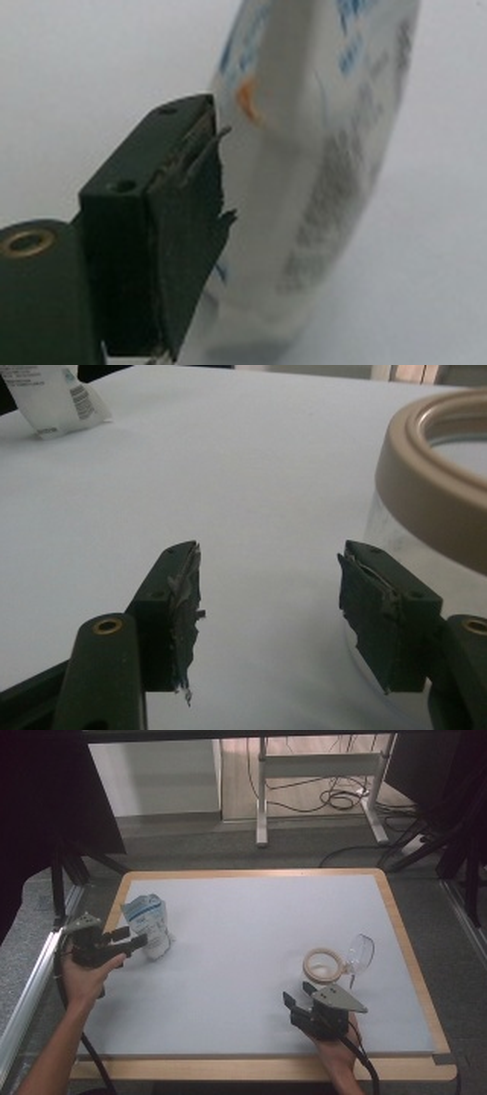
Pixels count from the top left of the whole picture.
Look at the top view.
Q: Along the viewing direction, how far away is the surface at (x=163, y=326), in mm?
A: 84
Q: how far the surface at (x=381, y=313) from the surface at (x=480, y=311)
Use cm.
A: 4.3
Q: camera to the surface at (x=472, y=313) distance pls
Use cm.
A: 21.2
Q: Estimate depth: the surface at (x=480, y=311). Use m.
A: 0.213
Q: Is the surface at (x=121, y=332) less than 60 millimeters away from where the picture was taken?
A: No
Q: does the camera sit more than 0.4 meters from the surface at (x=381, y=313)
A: No
